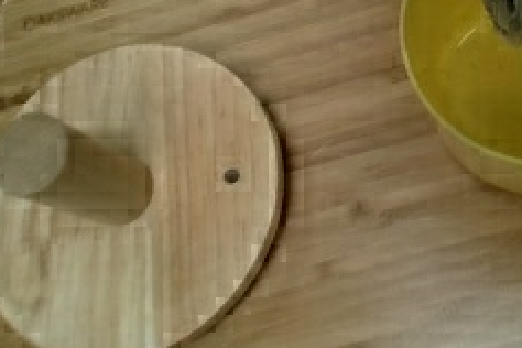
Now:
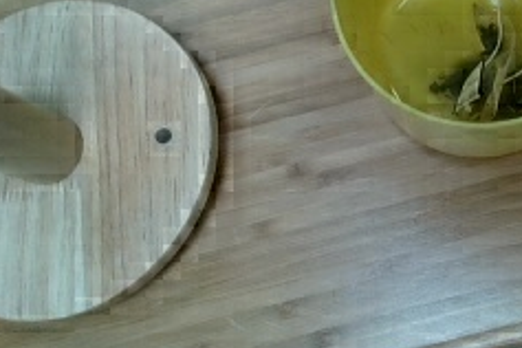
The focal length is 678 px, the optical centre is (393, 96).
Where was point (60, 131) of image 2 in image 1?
[133, 171]
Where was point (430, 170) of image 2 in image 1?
[494, 208]
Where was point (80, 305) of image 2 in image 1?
[150, 346]
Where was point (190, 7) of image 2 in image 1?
[253, 49]
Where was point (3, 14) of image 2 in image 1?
[74, 58]
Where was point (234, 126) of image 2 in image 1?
[299, 165]
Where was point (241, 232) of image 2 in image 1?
[306, 271]
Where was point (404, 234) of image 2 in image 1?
[470, 273]
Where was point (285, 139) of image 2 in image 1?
[348, 178]
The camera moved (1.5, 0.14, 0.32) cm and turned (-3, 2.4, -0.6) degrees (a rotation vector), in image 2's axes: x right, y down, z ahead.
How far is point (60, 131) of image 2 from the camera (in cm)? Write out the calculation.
Match in image 1: (133, 171)
Lens distortion: small
Without the rotation = (133, 171) rotated by (3, -2.4, 0.6) degrees = (100, 133)
Disparity in x = 100 − 60 = 40 px
Pixels from centre = 100 − 393 = -293 px
Depth = (focal length × move right − pixels from centre × move ahead) / disparity = (678 × 1.5 − (-293) × 0.32) / 40 = (1017 − (-93.76)) / 40 = 1110.76 / 40 = 27.8 cm
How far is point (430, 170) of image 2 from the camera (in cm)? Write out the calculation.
Match in image 1: (494, 208)
Lens distortion: small
Without the rotation = (494, 208) rotated by (3, -2.4, 0.6) degrees = (464, 172)
Disparity in x = 464 − 430 = 34 px
Pixels from centre = 464 − 393 = 71 px
Depth = (focal length × move right − pixels from centre × move ahead) / disparity = (678 × 1.5 − 71 × 0.32) / 34 = (1017 − 22.72) / 34 = 994.28 / 34 = 29.2 cm
